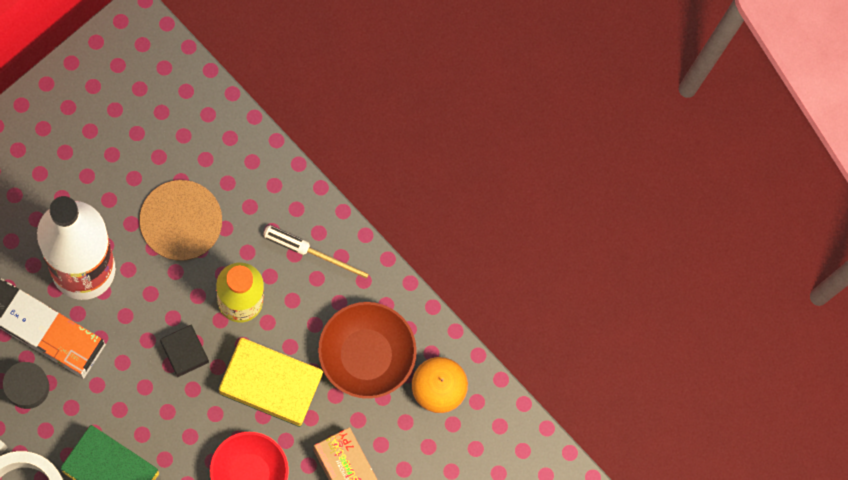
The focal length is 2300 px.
I'd like the distance from the camera to the bowl near (367, 350).

It's 274cm away.

I'd like the distance from the camera to the bottle near (76, 248).

It's 253cm away.

I'd like the distance from the camera to the coaster near (181, 220).

It's 276cm away.

